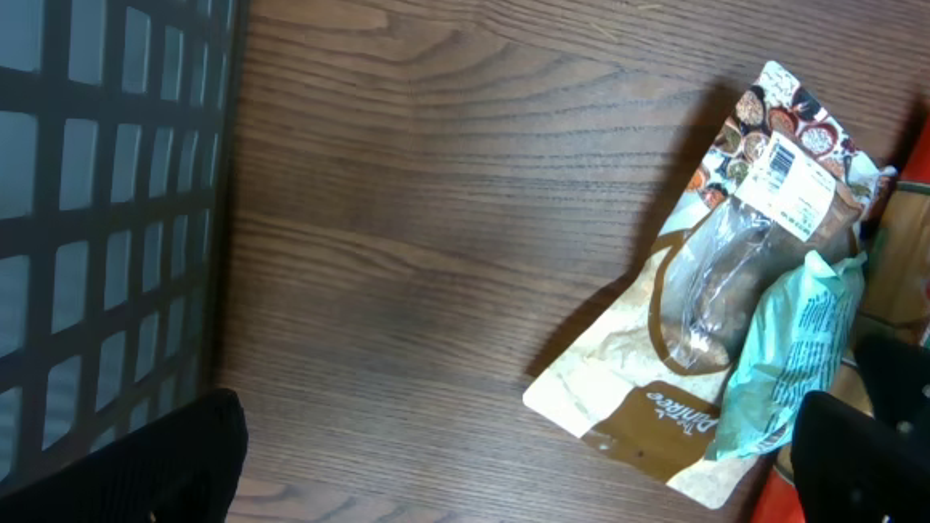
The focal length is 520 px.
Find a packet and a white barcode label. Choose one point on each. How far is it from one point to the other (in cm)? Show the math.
Packet: at (629, 389), depth ≈ 29.2 cm
White barcode label: at (786, 188), depth ≈ 28.4 cm
Offset across the image ≈ 14.0 cm
Depth offset = 29.2 − 28.4 = 0.8 cm
Distance = √(offset across the image² + depth offset²) = √(14.0² + 0.8²) = 14.0 cm
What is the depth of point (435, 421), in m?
0.316
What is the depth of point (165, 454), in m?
0.074
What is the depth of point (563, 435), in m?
0.321
